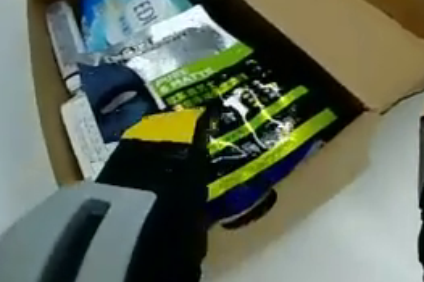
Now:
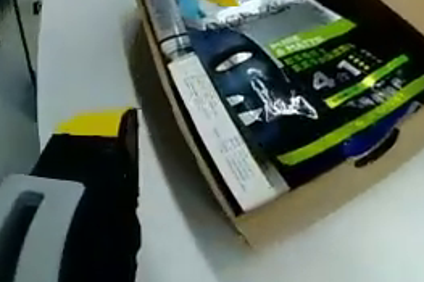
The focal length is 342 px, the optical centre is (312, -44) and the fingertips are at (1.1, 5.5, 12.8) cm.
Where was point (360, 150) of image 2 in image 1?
[237, 209]
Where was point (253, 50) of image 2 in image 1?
[138, 88]
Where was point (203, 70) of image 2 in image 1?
[91, 112]
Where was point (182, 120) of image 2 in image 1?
[70, 171]
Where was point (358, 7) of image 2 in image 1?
[257, 29]
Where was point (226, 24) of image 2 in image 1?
[119, 58]
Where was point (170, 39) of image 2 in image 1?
[71, 76]
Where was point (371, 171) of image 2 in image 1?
[266, 224]
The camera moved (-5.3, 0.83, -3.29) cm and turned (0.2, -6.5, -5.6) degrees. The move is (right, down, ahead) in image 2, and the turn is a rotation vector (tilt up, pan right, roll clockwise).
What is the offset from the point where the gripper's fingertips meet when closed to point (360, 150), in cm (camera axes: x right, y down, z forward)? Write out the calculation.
In image 1: (237, 209)
Lens distortion: too large to triangulate
Depth ≈ 15.2 cm
Right of the camera ≈ 2.4 cm
Down from the camera ≈ 9.8 cm
Offset = (right, down, depth) − fingertips = (2.4, 9.8, 15.2) − (1.1, 5.5, 12.8) = (1.3, 4.3, 2.4) cm
Would the fingertips close on that exact spot? no
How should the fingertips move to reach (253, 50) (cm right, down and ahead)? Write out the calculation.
In image 1: (138, 88)
Lens distortion: too large to triangulate
Depth ≈ 22.0 cm
Right of the camera ≈ -3.9 cm
Down from the camera ≈ 6.3 cm
Offset = (right, down, depth) − fingertips = (-3.9, 6.3, 22.0) − (1.1, 5.5, 12.8) = (-5.0, 0.8, 9.2) cm
Would the fingertips close on that exact spot? no
